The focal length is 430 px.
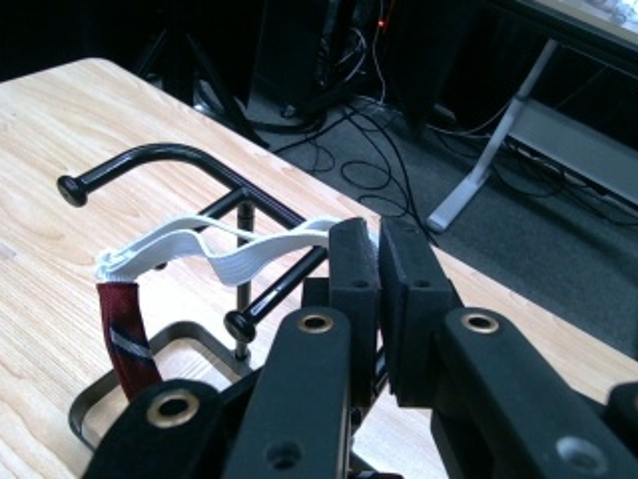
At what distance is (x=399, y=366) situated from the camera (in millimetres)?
81

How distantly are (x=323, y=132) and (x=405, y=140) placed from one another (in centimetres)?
34.6

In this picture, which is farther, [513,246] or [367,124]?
[367,124]

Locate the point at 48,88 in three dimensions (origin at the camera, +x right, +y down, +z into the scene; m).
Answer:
(-0.326, -0.182, 0.534)

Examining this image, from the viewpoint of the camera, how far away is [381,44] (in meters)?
1.81

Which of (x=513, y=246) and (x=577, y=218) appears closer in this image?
(x=513, y=246)

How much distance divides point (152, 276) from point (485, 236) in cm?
129.1

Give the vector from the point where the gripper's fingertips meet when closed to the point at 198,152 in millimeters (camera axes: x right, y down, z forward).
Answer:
(-68, -46, 86)

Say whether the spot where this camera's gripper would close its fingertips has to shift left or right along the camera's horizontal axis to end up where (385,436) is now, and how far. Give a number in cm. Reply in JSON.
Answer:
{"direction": "right", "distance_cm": 3.6}

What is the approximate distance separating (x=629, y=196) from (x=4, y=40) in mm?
1889

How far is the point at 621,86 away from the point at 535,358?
69.93 inches

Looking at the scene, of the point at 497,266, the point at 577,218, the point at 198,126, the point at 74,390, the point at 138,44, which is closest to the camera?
the point at 74,390

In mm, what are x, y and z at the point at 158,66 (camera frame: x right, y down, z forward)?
(-556, -601, 1525)

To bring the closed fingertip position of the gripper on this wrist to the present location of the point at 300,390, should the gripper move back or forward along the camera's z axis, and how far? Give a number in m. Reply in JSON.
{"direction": "back", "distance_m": 0.054}

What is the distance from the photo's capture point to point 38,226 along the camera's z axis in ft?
1.28

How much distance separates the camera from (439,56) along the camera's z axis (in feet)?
4.67

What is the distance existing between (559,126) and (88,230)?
1.44m

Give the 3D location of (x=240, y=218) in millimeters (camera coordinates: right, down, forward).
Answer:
(-36, -10, 201)

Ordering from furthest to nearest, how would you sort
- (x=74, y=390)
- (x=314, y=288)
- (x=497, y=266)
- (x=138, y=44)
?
1. (x=138, y=44)
2. (x=497, y=266)
3. (x=74, y=390)
4. (x=314, y=288)

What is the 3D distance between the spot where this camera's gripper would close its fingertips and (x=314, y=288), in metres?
0.02

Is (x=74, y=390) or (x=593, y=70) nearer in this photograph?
(x=74, y=390)

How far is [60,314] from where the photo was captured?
0.34m

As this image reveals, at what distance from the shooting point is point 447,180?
1.65 m

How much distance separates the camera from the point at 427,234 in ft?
4.64

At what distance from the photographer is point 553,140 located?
4.628 feet

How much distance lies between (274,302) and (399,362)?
7.3 cm

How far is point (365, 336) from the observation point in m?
0.08
